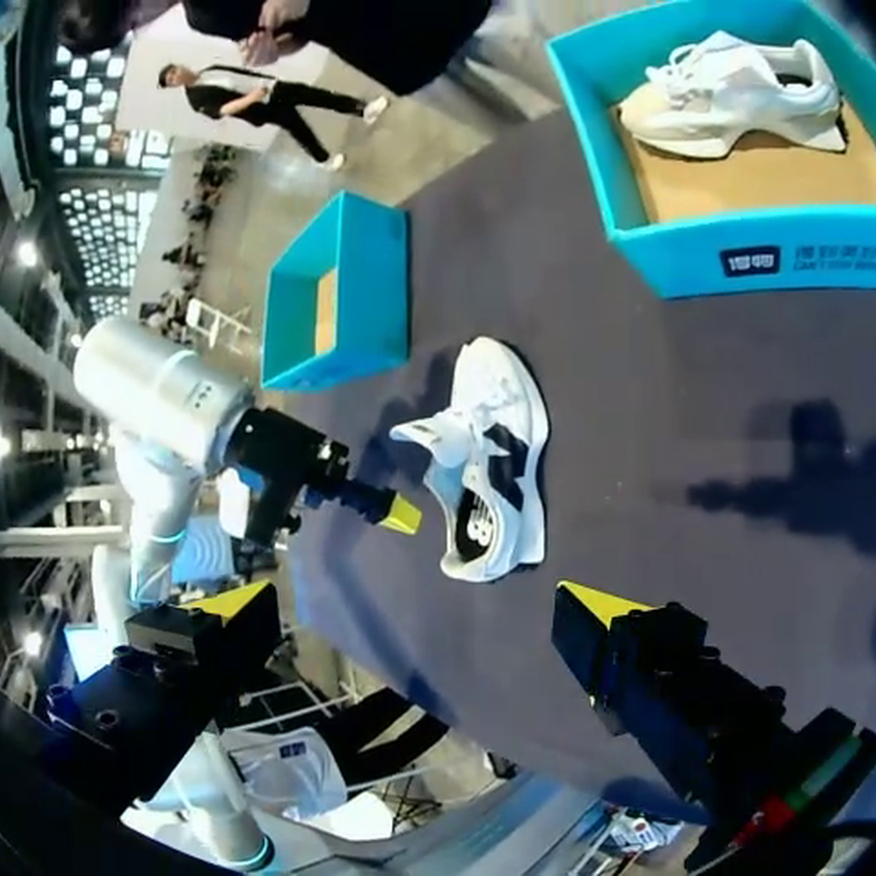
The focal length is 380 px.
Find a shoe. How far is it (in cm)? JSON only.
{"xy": [493, 458], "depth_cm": 40.6}
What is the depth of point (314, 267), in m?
0.823
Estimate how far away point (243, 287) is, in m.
4.299
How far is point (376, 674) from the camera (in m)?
0.740
